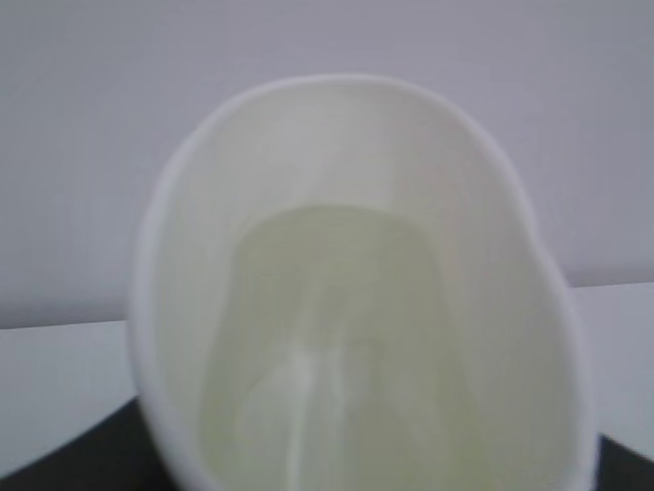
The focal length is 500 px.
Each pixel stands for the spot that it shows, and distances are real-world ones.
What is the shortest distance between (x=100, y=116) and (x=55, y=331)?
15.7 centimetres

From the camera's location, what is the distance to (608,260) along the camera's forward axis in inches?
16.69

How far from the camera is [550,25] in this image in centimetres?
28.2

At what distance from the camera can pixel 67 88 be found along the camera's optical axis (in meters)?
0.263

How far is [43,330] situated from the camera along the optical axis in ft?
1.117

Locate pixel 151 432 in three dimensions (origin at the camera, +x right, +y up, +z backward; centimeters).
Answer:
(-2.6, -3.0, -7.5)

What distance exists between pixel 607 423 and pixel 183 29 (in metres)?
0.323

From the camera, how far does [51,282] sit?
1.139ft

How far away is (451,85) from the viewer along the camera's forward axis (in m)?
0.296

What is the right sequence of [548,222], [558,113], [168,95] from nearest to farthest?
1. [168,95]
2. [558,113]
3. [548,222]

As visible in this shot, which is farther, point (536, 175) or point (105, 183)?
point (536, 175)

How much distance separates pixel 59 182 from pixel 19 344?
0.377 feet

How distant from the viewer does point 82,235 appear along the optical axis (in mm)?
327

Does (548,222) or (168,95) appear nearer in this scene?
(168,95)

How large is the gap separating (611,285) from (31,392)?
0.421 m

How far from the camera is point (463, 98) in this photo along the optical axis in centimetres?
30.4

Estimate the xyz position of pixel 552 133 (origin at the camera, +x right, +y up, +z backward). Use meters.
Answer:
(0.147, 0.062, -0.331)

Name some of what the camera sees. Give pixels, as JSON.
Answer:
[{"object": "cup", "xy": [357, 297]}]
